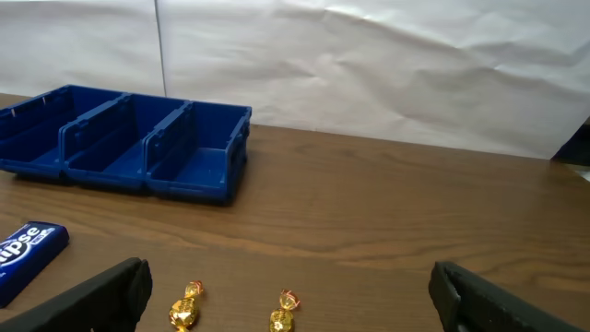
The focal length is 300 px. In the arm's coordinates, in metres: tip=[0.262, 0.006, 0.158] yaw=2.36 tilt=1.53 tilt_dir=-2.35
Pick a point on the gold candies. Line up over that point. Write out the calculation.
Gold candies: at (183, 309)
Going straight down, the gripper lands: below the picture
Gap right in the picture ~ -0.077 m
Gap up in the picture ~ 0.082 m
Picture right, in the arm's axes = (cos(yaw), sin(yaw)) = (cos(2.36), sin(2.36)) = (-0.710, 0.704)
Picture up, in the arm's axes = (-sin(yaw), cos(yaw)) = (-0.704, -0.710)
Move = gap right * picture right + gap up * picture up = -0.077 * (-0.710, 0.704) + 0.082 * (-0.704, -0.710) = (-0.003, -0.112) m
Goal = tip + move = (0.262, 0.006) + (-0.003, -0.112) = (0.259, -0.106) m
Distance to move = sqrt((-0.003)**2 + (-0.112)**2) = 0.112 m
Lined up before the move (within 0.02 m)? 0.112 >= 0.02, so no
